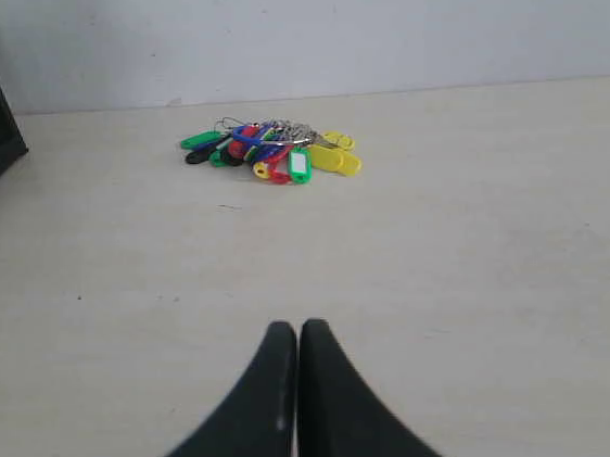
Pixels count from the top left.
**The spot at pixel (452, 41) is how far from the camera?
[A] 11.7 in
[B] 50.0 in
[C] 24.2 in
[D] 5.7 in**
[C] 24.2 in

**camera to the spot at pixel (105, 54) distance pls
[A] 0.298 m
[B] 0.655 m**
[B] 0.655 m

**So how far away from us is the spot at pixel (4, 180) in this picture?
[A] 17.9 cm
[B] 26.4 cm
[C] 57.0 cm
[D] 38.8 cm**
[C] 57.0 cm

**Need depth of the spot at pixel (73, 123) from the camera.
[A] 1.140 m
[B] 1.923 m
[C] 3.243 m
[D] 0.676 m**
[D] 0.676 m

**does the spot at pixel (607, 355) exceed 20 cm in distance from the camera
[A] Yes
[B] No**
[A] Yes

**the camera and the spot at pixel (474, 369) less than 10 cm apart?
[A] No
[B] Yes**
[A] No

